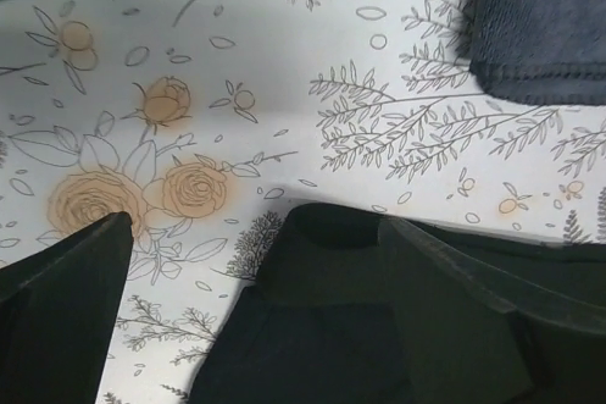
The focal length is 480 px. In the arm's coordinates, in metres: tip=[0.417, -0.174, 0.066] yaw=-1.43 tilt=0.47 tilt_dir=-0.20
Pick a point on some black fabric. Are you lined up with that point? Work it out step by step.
Black fabric: at (301, 377)
Spot straight below the gripper: (235, 160)
Error right in the picture ≈ 0.031 m
Error up in the picture ≈ -0.123 m
Picture right, in the arm's axes = (cos(yaw), sin(yaw)) = (cos(-1.43), sin(-1.43)) = (0.140, -0.990)
Picture up, in the arm's axes = (-sin(yaw), cos(yaw)) = (0.990, 0.140)
Move = error right · picture right + error up · picture up = 0.031 · (0.140, -0.990) + (-0.123) · (0.990, 0.140) = (-0.117, -0.048) m
Goal = tip + move = (0.417, -0.174) + (-0.117, -0.048) = (0.300, -0.222) m
Distance to move = √((-0.117)² + (-0.048)²) = 0.126 m
Lined up (within 0.02 m)? 0.126 ≥ 0.02, so no
